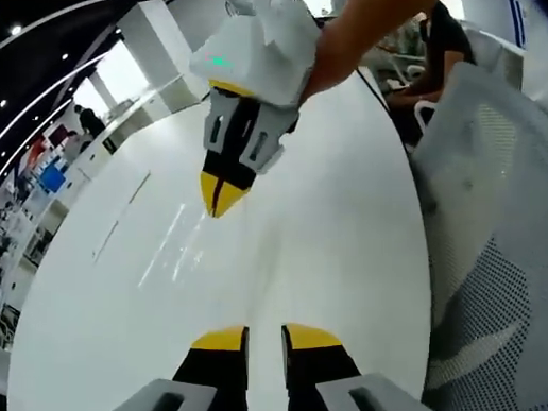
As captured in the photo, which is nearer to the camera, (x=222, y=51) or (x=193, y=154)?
(x=222, y=51)

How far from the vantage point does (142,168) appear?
0.587 m

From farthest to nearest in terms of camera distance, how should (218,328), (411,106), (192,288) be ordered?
(411,106) → (192,288) → (218,328)

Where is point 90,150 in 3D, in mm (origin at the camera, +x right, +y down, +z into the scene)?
(-2156, -718, 1962)

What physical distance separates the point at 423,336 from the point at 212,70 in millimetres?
253

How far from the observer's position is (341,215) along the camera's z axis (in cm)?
25.5

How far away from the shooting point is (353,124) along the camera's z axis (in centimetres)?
37.3

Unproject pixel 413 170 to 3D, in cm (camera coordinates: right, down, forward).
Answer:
(20.4, -5.5, 28.1)

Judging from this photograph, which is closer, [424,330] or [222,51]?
[222,51]

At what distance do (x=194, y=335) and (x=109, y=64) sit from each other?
20.310 ft

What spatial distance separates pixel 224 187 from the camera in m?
0.206

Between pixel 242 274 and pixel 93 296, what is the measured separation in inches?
12.78

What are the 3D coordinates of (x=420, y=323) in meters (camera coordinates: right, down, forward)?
(0.131, 0.100, 0.147)

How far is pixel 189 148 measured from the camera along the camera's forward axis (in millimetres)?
536

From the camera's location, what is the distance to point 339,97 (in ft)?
1.533

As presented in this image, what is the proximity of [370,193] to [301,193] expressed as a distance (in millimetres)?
91

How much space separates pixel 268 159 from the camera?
0.615ft

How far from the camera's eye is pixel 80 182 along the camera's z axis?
5.382 ft

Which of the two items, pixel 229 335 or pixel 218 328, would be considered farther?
pixel 218 328

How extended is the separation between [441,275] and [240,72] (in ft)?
0.798

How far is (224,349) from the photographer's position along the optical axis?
2.96 inches

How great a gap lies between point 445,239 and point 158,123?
1106mm

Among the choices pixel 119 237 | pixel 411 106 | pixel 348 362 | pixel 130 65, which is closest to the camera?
pixel 348 362
